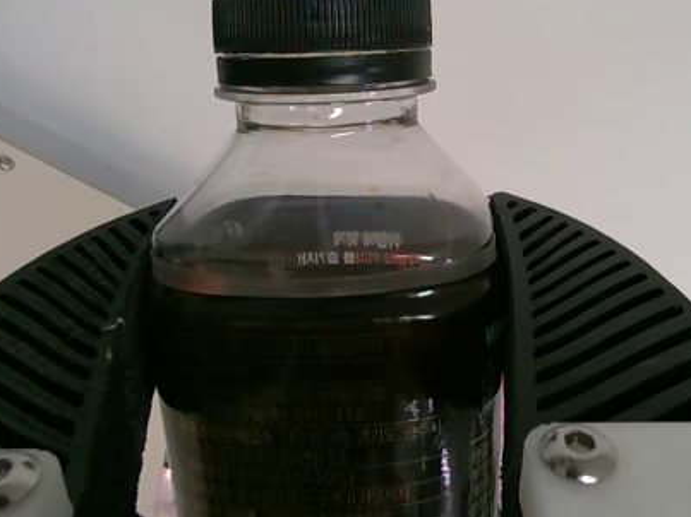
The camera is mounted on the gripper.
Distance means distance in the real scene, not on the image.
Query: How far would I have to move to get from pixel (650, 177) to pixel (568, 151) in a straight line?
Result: around 8.9 cm
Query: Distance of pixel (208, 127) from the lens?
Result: around 58.0 cm
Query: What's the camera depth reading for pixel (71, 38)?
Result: around 51.1 cm
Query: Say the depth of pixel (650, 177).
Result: around 60.9 cm
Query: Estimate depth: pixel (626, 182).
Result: around 61.7 cm
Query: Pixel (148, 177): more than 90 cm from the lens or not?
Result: nope
